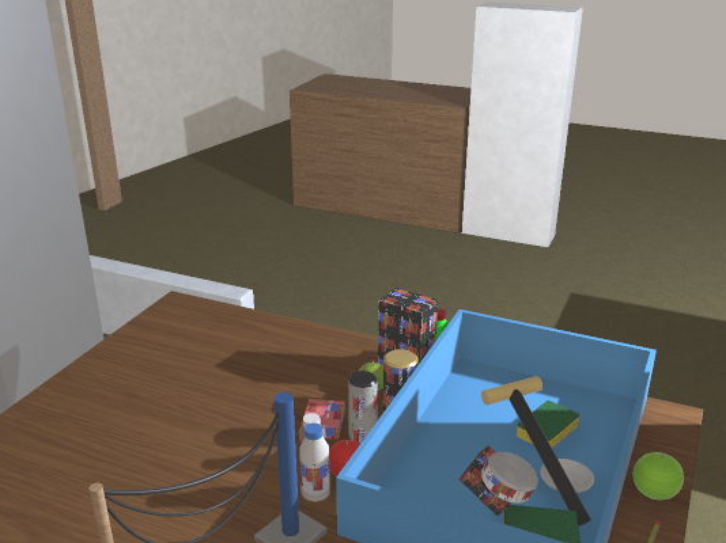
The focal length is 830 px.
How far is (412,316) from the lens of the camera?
165.0 centimetres

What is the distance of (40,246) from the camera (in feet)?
7.623

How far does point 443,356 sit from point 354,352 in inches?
9.35

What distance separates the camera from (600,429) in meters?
1.585

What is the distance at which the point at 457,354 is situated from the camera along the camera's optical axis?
1.791 metres

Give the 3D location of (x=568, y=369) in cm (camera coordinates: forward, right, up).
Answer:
(171.0, 42.2, -20.3)

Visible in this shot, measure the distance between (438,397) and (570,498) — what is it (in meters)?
0.393

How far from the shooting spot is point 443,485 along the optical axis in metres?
1.439

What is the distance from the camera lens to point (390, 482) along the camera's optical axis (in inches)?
56.88

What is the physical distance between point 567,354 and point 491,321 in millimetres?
168

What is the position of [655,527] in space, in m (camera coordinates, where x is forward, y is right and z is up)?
(1.343, 0.475, -0.416)

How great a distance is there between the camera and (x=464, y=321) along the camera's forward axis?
1.767 meters

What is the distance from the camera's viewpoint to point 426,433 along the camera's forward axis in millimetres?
1571
